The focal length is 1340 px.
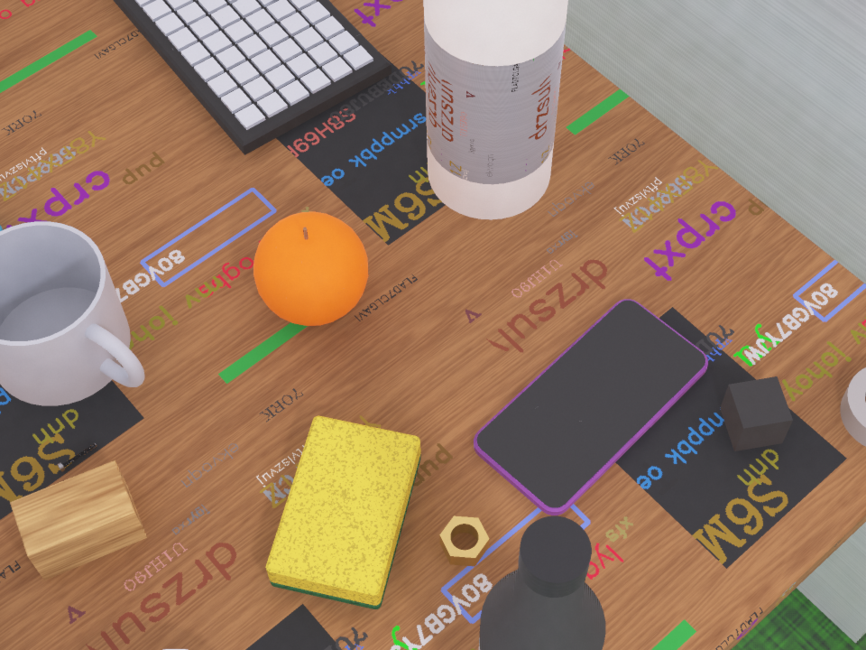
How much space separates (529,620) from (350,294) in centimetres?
31.5

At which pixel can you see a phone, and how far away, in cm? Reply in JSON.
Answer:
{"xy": [590, 406], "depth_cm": 85.0}

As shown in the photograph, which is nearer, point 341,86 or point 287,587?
point 287,587

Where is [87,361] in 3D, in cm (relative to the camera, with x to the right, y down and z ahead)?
(-21.6, 2.3, 84.0)

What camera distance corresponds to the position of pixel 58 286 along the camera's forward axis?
90.6 centimetres

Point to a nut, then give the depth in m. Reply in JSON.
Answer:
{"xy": [467, 527], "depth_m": 0.808}

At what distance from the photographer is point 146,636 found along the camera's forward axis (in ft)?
2.570

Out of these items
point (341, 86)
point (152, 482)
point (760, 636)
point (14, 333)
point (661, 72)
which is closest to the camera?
point (152, 482)

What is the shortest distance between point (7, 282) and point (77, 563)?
0.198 m

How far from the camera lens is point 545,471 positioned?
2.713 feet

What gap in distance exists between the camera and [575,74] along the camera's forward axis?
100.9cm

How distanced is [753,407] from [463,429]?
180 millimetres

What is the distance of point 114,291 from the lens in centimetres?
85.1

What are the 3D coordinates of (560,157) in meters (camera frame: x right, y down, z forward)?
(0.092, -0.120, 0.967)

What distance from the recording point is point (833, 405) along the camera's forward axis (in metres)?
0.858

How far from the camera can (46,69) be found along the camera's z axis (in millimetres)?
1018

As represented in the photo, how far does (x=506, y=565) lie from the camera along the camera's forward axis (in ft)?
2.637

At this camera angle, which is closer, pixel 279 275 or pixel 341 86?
pixel 279 275

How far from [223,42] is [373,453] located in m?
0.368
